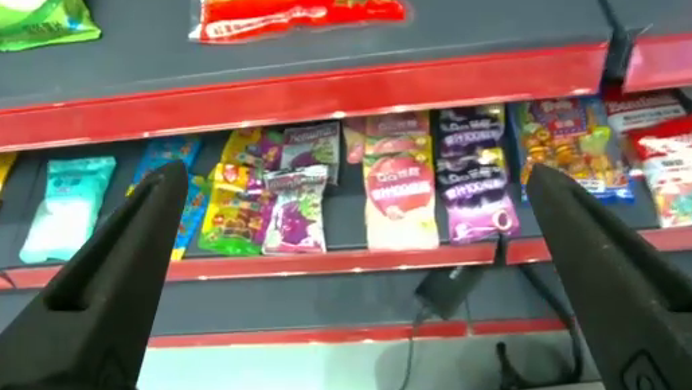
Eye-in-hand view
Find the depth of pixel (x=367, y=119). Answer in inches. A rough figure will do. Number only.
32
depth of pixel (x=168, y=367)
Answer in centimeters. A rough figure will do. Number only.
111
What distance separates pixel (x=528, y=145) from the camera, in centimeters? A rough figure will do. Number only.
73
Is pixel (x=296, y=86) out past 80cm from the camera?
No
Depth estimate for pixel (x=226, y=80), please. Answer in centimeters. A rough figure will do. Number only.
36
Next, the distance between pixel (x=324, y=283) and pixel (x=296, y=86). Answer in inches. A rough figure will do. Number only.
31
